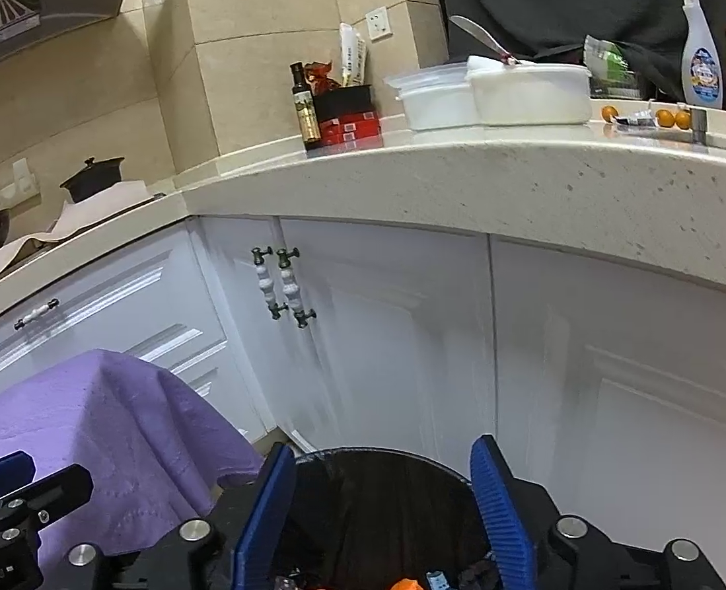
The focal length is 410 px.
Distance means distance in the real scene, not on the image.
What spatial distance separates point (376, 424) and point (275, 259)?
0.929 feet

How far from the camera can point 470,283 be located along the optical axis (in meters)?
0.33

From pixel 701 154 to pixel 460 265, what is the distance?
216 mm

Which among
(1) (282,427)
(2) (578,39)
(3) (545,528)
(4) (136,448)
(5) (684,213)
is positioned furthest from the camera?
(1) (282,427)

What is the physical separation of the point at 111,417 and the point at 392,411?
346 millimetres

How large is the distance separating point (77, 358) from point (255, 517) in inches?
18.47

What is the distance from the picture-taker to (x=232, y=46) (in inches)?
34.12

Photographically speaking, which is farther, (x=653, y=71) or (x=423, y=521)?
(x=653, y=71)

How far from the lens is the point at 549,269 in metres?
0.26

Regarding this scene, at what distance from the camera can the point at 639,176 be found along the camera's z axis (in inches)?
6.17

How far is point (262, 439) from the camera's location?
106.3cm

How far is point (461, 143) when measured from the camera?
0.24 m

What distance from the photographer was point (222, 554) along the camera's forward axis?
0.07 m

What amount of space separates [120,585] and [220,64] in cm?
108.0

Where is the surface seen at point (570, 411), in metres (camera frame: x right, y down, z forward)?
(0.165, 0.089, 0.282)

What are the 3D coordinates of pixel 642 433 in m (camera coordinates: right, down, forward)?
(0.200, 0.093, 0.227)

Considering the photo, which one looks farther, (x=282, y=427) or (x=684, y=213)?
(x=282, y=427)

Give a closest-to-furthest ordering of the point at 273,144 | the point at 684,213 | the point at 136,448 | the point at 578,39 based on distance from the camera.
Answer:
1. the point at 684,213
2. the point at 136,448
3. the point at 578,39
4. the point at 273,144

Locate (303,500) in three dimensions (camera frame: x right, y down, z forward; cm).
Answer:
(-6.0, 19.7, 35.5)

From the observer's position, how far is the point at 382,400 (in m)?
0.53

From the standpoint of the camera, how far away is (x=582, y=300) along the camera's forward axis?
24.3 centimetres

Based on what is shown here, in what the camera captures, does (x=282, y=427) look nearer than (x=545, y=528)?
No

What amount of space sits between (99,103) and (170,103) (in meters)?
0.30
